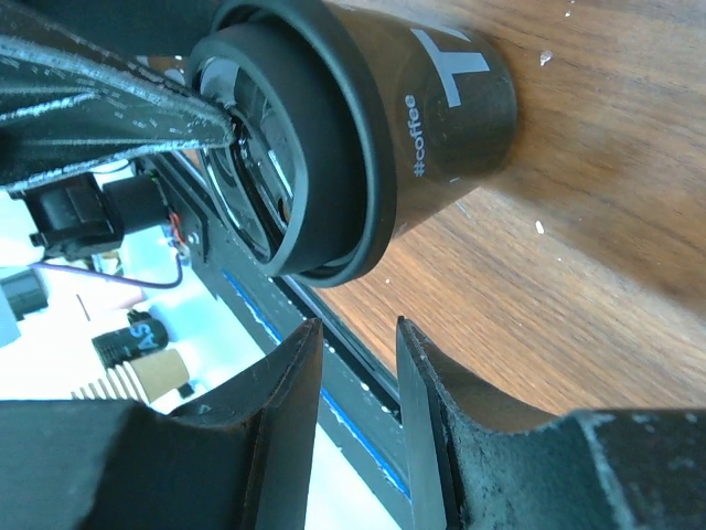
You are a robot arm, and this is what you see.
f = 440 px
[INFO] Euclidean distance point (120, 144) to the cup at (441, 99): 100 millimetres
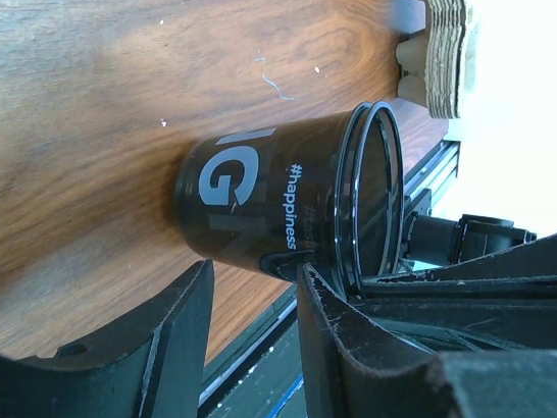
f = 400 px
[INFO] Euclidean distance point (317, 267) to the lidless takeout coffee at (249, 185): 44 millimetres
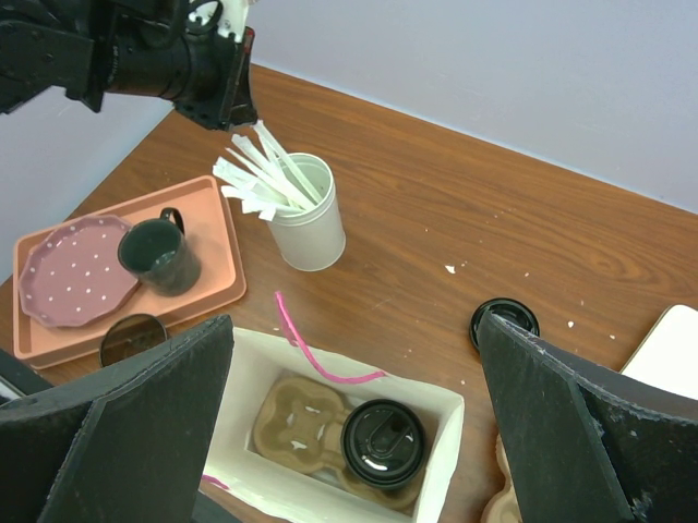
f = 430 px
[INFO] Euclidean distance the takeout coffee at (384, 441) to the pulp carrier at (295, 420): 177 millimetres
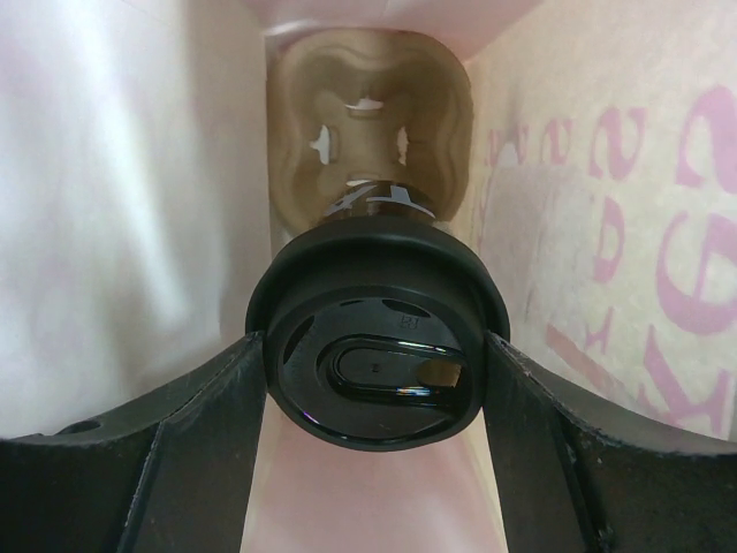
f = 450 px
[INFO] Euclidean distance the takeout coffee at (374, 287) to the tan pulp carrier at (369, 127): 163 millimetres
